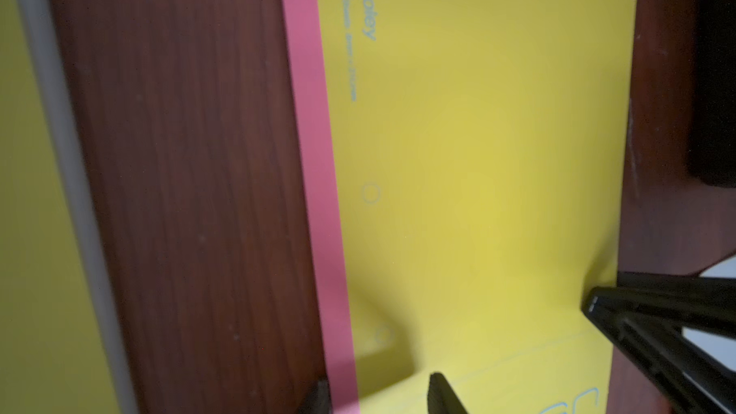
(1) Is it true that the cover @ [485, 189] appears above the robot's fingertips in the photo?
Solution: Yes.
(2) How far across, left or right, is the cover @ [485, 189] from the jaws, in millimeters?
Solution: 40 millimeters to the right.
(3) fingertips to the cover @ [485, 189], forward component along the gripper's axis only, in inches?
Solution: 1.6 inches.
